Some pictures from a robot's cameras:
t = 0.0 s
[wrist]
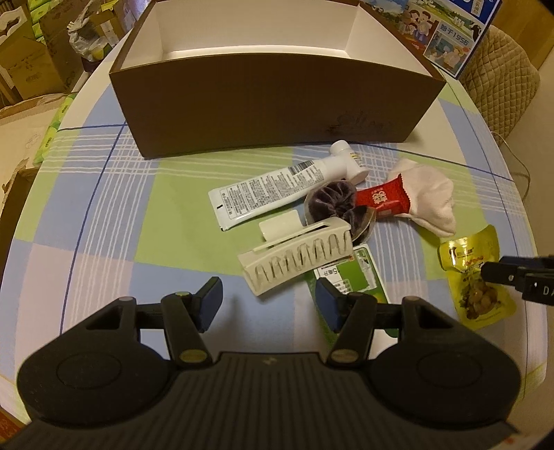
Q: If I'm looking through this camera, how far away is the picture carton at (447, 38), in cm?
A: 39
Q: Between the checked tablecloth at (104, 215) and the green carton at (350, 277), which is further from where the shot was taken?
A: checked tablecloth
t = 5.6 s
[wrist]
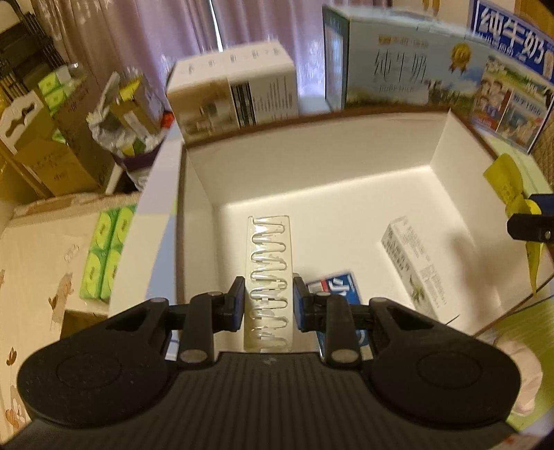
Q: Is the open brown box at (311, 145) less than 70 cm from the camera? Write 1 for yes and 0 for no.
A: 1
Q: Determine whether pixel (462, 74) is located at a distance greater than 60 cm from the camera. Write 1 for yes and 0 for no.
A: 0
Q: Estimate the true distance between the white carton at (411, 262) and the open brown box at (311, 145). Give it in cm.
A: 17
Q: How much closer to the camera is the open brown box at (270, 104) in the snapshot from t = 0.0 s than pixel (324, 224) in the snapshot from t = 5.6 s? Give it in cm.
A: 9
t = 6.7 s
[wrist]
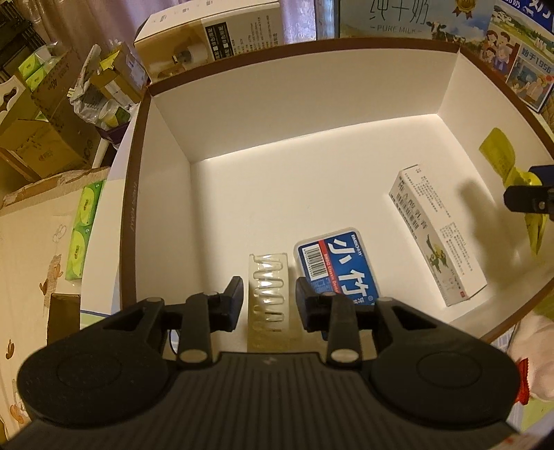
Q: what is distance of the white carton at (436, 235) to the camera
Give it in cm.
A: 18
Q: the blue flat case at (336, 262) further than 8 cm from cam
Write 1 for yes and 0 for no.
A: 1
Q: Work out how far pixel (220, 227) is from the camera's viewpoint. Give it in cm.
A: 25
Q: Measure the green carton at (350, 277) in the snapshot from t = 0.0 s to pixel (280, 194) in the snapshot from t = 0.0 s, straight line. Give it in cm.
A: 10
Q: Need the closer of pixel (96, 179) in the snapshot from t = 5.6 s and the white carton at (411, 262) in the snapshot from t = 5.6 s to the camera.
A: white carton at (411, 262) in the snapshot from t = 5.6 s
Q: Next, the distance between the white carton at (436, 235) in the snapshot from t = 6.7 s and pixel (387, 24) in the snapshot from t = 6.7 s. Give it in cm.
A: 28
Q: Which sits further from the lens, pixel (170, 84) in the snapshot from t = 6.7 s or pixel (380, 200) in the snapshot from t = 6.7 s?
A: pixel (380, 200) in the snapshot from t = 6.7 s
